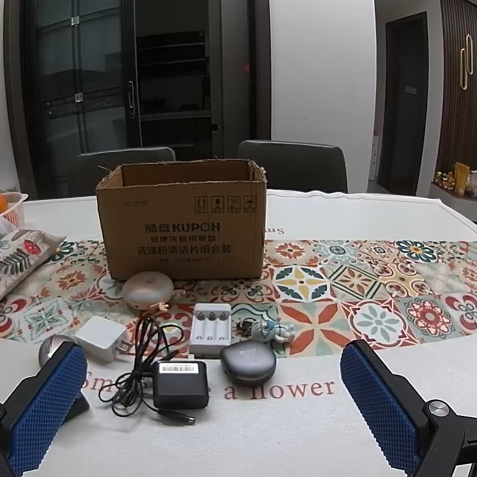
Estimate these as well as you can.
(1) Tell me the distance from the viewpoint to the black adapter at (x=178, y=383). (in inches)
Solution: Its depth is about 11in.
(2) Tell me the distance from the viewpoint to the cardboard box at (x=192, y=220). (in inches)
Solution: Its depth is about 16in.
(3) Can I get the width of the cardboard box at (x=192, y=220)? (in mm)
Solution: I'd put it at 230mm.
